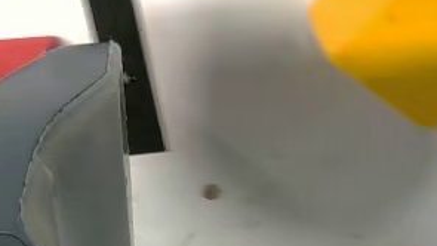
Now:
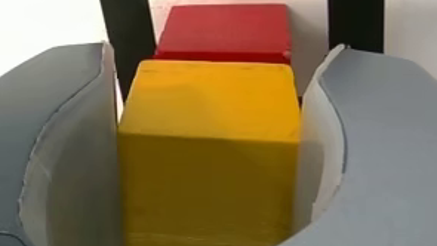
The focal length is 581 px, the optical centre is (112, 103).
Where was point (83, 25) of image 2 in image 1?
out of view
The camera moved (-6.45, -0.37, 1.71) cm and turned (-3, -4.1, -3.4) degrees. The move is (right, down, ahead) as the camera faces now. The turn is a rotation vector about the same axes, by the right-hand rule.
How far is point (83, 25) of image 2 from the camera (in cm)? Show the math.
In image 1: out of view, so can't triangulate
Depth ≈ 22.2 cm
